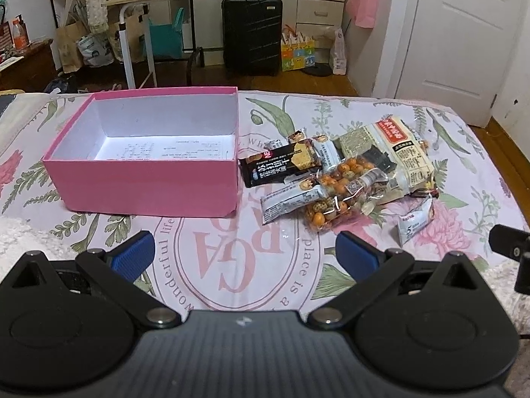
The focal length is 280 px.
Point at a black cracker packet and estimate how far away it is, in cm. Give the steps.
Location: (269, 166)
Edges: (242, 176), (315, 152)
Size in pixels = sqrt((315 - 242)^2 + (176 - 152)^2) = 77 px
Real size ≈ 12.7 cm
Depth = focal length * real size / size in pixels = 280 * 12.7 / 77 = 46.2 cm
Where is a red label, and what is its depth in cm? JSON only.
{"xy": [389, 127], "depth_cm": 47.1}
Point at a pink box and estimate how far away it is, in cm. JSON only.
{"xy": [116, 170], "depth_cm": 35.1}
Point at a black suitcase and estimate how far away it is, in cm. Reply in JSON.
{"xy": [252, 26], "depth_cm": 156.5}
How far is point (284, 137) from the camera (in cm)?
56.4
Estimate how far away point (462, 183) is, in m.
0.441
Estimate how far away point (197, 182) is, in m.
0.364
